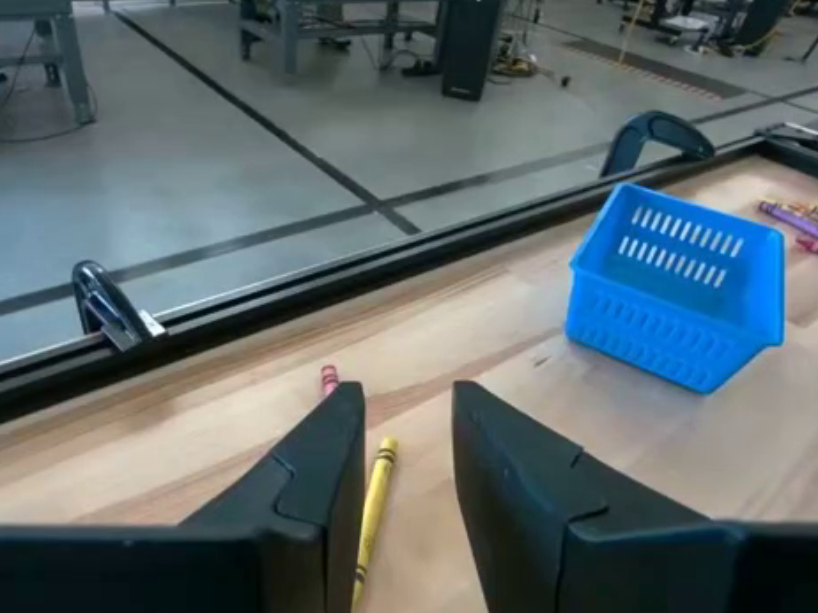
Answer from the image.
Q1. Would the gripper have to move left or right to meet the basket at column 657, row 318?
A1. For the basket at column 657, row 318, it's right.

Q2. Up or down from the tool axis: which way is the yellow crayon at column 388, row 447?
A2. It's down in the gripper's frame.

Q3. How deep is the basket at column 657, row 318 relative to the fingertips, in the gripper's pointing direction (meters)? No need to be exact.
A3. 0.20 m more.

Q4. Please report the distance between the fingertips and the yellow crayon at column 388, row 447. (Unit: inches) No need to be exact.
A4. Roughly 7 in.

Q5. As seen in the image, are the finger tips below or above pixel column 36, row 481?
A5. In the image, the finger tips are above pixel column 36, row 481.

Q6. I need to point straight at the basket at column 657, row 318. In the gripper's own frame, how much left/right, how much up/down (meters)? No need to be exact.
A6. Shift 0.16 m to the right and 0.06 m down.

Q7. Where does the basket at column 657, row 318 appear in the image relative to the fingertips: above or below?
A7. The basket at column 657, row 318 appears above the fingertips in the image.

